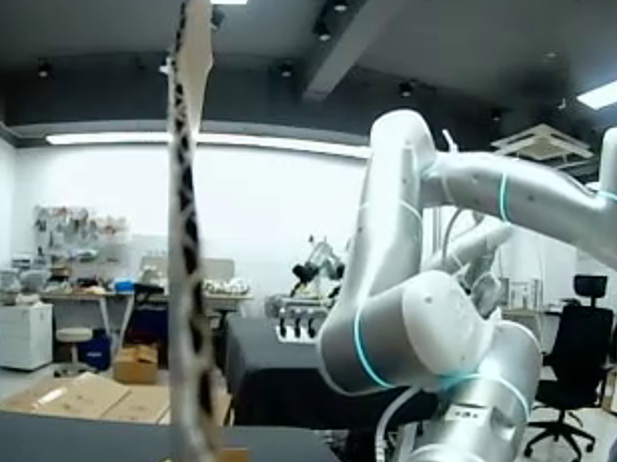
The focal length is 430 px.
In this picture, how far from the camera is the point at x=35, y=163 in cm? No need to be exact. 444 cm
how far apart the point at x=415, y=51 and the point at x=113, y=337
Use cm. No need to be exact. 439 cm
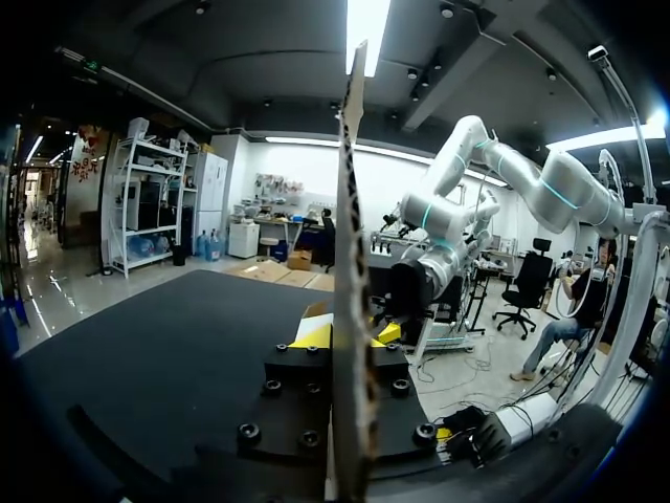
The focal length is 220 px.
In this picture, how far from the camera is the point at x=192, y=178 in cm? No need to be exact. 325 cm
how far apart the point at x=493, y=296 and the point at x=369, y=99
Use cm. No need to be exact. 444 cm
